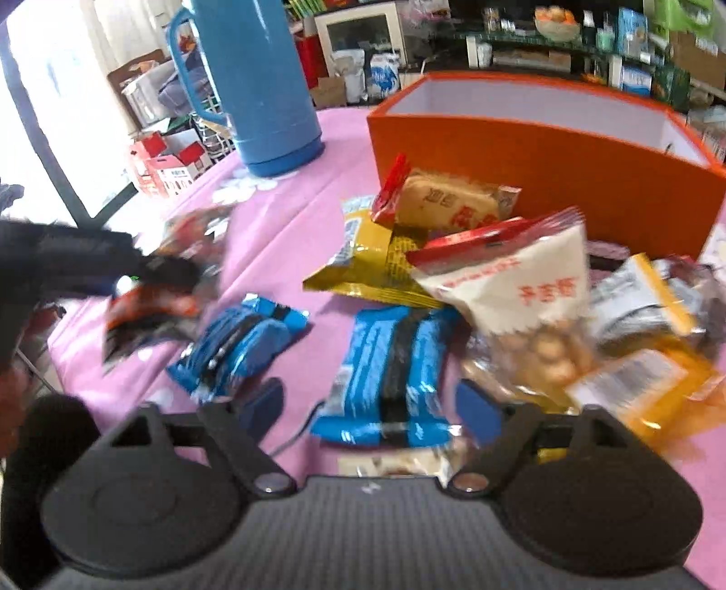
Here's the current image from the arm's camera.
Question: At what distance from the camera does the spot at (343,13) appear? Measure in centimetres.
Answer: about 125.9 cm

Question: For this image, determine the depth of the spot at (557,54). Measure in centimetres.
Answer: about 101.6 cm

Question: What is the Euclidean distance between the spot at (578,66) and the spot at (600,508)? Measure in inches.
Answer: about 67.5 in

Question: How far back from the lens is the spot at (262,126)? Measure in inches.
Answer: about 15.0 in

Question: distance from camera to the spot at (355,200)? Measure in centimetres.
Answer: about 26.5 cm

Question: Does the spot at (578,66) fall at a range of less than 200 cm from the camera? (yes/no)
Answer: yes

